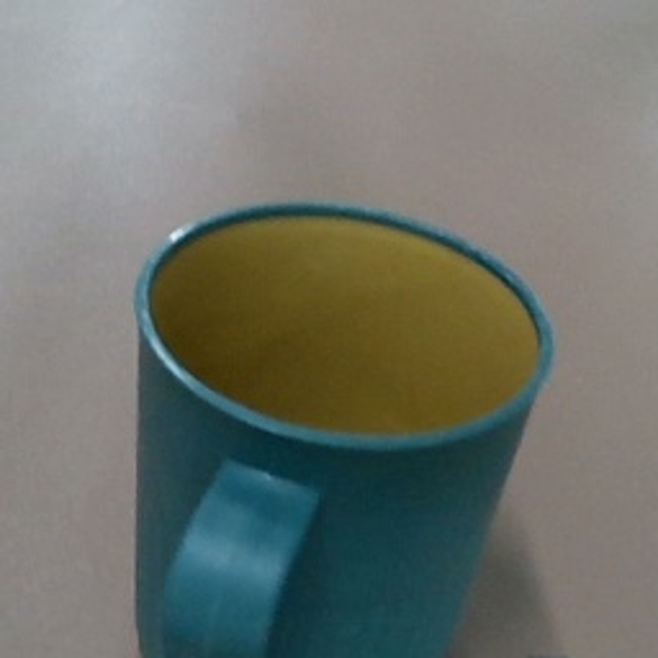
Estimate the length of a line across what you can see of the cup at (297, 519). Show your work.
Physical size: about 7.2 cm
Edges: (137, 519), (489, 519)
Apparent size = 489 - 137 = 352 px
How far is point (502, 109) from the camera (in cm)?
55.3
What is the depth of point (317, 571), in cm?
17.8
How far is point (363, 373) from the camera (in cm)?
24.4
